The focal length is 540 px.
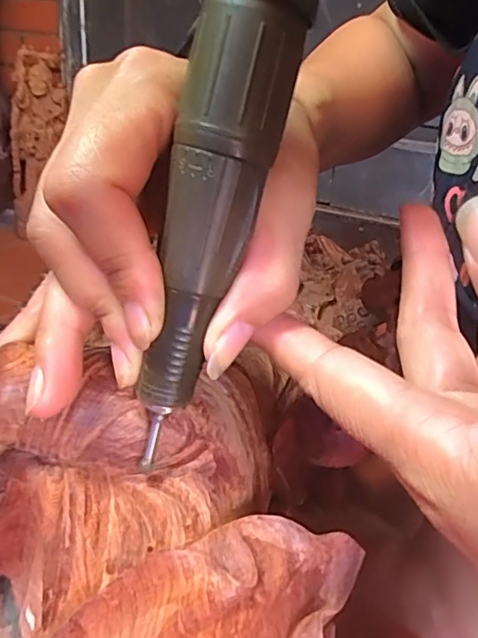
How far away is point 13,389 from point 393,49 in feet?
0.866

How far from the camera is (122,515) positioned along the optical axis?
0.158 m

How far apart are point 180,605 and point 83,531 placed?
3.2 cm

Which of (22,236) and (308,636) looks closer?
(308,636)

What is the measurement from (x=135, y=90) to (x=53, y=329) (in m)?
0.068

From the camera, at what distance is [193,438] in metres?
0.171

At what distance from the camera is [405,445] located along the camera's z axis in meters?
0.117

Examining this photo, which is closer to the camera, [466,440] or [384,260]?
[466,440]

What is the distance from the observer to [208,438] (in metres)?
0.173

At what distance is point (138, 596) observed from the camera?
13.9 cm

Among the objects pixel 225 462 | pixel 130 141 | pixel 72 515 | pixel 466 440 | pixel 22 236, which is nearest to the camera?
pixel 466 440

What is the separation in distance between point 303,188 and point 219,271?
4.2 centimetres

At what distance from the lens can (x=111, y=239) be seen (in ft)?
0.432

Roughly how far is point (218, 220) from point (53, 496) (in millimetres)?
89

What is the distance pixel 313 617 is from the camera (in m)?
0.162

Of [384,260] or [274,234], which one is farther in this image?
[384,260]

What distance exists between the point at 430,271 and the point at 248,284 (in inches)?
2.29

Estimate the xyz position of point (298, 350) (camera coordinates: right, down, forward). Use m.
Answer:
(0.017, 0.008, 0.147)

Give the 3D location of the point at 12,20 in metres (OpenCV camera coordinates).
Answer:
(-0.437, -0.581, 1.027)

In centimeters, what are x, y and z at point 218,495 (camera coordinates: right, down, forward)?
(-0.6, 5.2, 16.6)

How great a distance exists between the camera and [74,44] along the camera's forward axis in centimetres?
106.6

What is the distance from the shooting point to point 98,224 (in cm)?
13.0

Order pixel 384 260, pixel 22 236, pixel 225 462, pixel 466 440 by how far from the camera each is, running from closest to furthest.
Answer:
1. pixel 466 440
2. pixel 225 462
3. pixel 384 260
4. pixel 22 236
